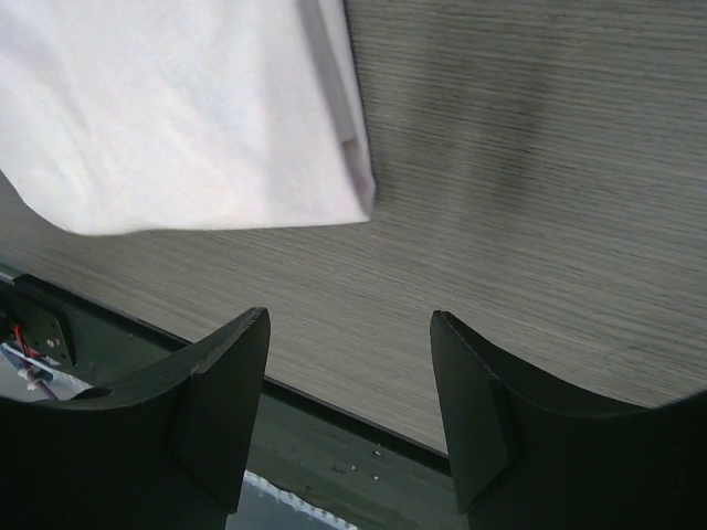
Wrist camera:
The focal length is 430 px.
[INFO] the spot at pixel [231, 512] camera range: 10.7 cm
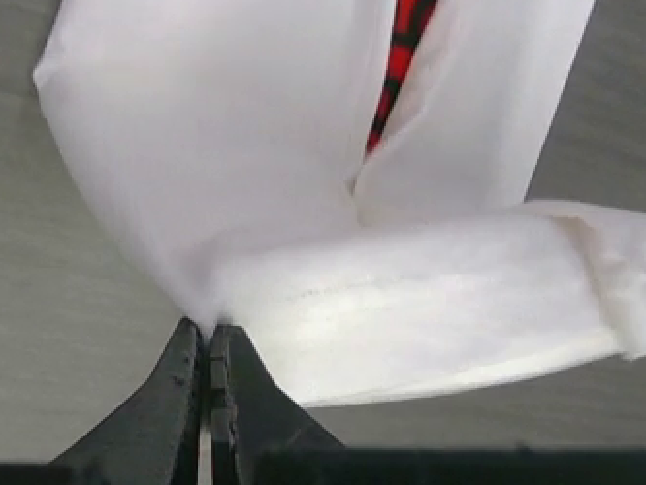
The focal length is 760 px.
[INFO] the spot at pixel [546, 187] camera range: 40.9 cm
